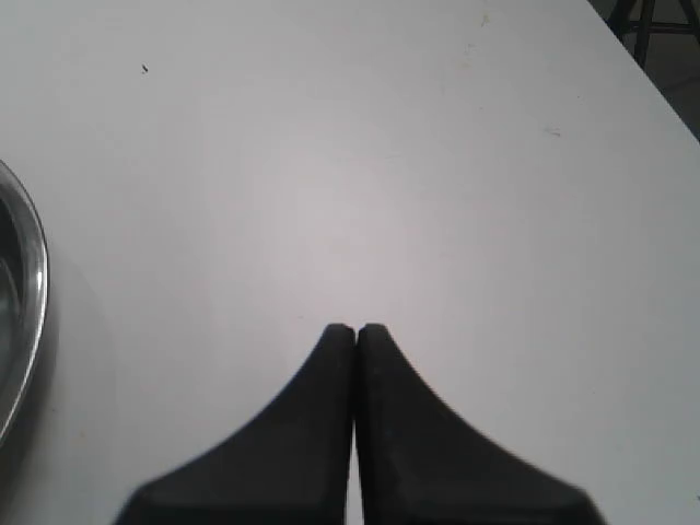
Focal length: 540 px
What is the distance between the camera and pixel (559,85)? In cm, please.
approx. 31.9 cm
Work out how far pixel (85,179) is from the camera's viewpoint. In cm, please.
approx. 25.4 cm
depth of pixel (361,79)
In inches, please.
approx. 12.2 in
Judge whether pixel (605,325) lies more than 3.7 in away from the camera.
yes
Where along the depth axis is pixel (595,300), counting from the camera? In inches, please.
approx. 9.4 in
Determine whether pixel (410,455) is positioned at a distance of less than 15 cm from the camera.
yes
